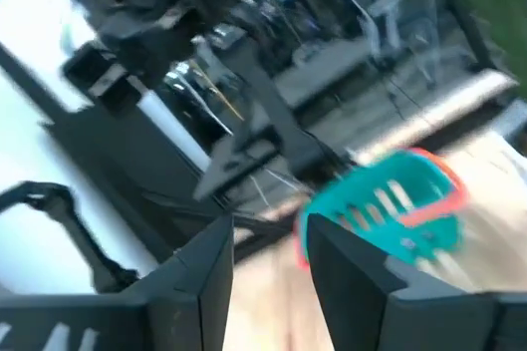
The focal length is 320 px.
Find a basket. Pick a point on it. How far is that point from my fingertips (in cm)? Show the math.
Where the fingertips would meet: pixel (274, 226), depth ≈ 10.9 cm
Basket: pixel (395, 201), depth ≈ 54.2 cm
Ahead = object depth - fingertip depth = 54.2 - 10.9 = 43.3 cm
Right of the fingertips ≈ 24.5 cm
Down from the fingertips ≈ 3.3 cm
Straight-line distance = sqrt(ahead^2 + right^2 + down^2) = sqrt(43.3^2 + 24.5^2 + 3.3^2) = 49.9 cm
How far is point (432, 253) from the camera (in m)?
0.433
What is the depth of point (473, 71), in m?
2.499
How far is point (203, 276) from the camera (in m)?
0.064
